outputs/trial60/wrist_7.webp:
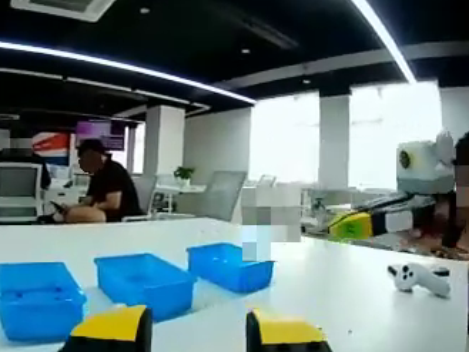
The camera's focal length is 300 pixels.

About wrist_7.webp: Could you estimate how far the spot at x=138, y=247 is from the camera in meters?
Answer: I'd estimate 0.81 m.
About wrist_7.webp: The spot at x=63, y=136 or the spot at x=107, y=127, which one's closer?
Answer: The spot at x=107, y=127.
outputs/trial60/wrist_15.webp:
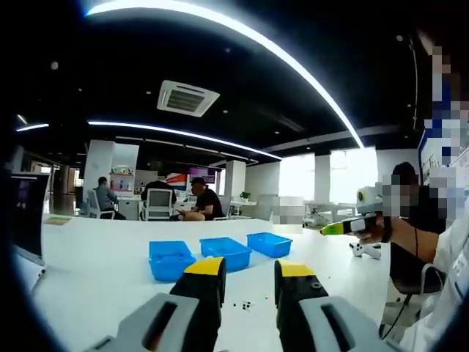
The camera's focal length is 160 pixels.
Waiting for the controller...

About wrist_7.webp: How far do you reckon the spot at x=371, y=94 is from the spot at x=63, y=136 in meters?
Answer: Looks like 5.49 m.
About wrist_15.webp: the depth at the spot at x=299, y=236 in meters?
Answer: It's roughly 0.85 m from the lens.
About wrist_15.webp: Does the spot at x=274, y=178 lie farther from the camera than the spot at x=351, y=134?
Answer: Yes
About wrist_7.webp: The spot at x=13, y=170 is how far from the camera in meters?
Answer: Somewhere near 2.00 m.
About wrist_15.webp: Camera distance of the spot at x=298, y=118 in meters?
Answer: It's about 3.12 m away.
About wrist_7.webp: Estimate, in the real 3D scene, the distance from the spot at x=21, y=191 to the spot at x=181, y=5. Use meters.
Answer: They're about 2.38 m apart.
